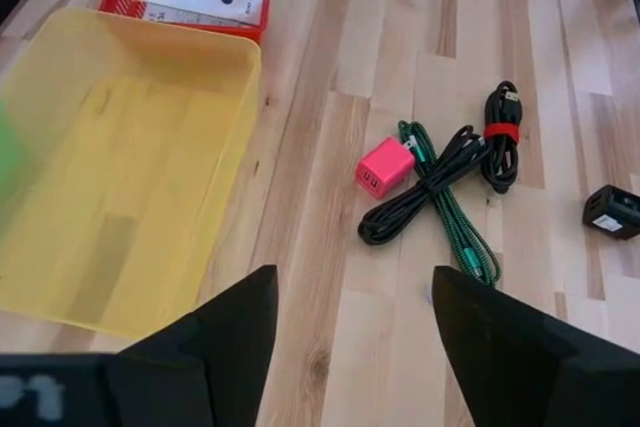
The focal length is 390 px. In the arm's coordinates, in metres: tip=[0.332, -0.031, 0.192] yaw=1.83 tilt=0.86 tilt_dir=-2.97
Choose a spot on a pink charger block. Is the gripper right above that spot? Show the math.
Pink charger block: at (383, 167)
Where the gripper would land: (312, 373)
Offset right in the image: about 0.055 m
Offset up in the image: about 0.157 m
Image right, in the arm's axes = (cos(yaw), sin(yaw)) = (cos(1.83), sin(1.83)) = (-0.256, 0.967)
Image up, in the arm's axes = (-sin(yaw), cos(yaw)) = (-0.967, -0.256)
Move = offset right * image right + offset up * image up = 0.055 * (-0.256, 0.967) + 0.157 * (-0.967, -0.256) = (-0.166, 0.013) m
New position = tip + move = (0.332, -0.031) + (-0.166, 0.013) = (0.166, -0.018) m
Distance to move = sqrt((-0.166)^2 + 0.013^2) = 0.167 m
Lined up (within 0.02 m)? 0.167 >= 0.02, so no
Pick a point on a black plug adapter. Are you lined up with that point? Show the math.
Black plug adapter: at (618, 211)
Where the gripper would land: (312, 373)
Offset right in the image: about 0.256 m
Offset up in the image: about 0.124 m
Image right, in the arm's axes = (cos(yaw), sin(yaw)) = (cos(1.83), sin(1.83)) = (-0.256, 0.967)
Image up, in the arm's axes = (-sin(yaw), cos(yaw)) = (-0.967, -0.256)
Move = offset right * image right + offset up * image up = 0.256 * (-0.256, 0.967) + 0.124 * (-0.967, -0.256) = (-0.185, 0.216) m
New position = tip + move = (0.332, -0.031) + (-0.185, 0.216) = (0.147, 0.185) m
Distance to move = sqrt((-0.185)^2 + 0.216^2) = 0.284 m
Lined up (within 0.02 m)? 0.284 >= 0.02, so no
